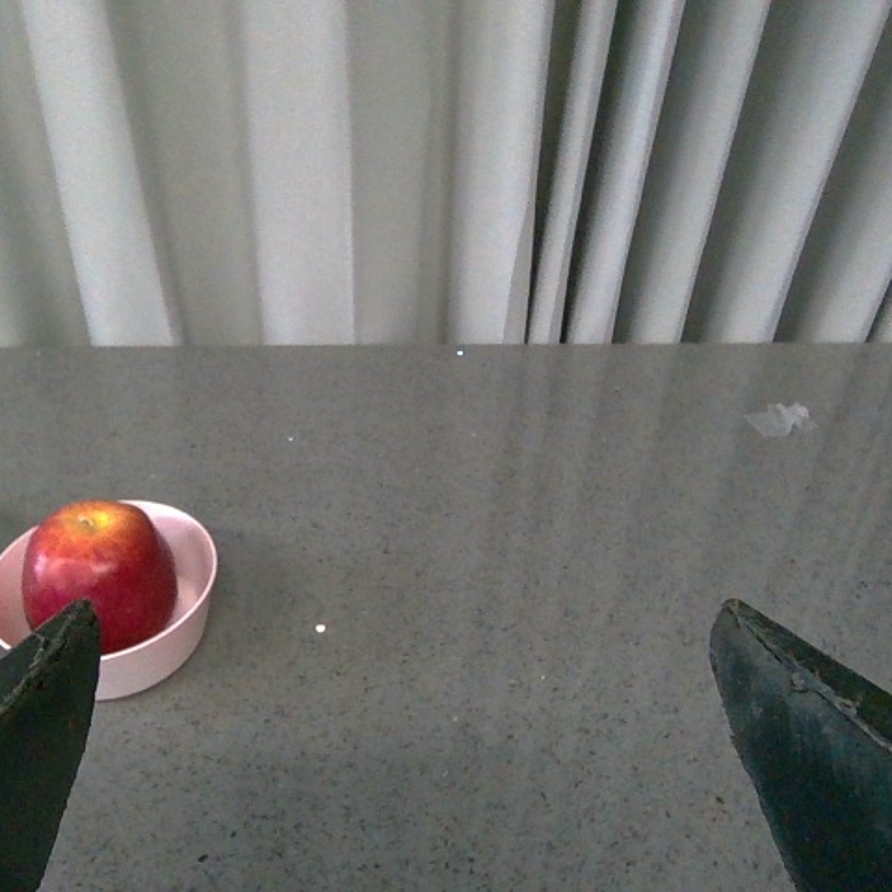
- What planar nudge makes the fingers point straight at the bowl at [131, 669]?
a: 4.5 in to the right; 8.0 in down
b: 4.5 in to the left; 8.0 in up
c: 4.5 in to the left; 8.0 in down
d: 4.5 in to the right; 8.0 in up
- c
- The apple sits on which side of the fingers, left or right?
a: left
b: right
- a
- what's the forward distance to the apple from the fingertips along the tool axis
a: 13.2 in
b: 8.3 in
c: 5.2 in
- b
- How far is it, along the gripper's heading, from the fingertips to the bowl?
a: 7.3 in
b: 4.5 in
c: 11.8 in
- a
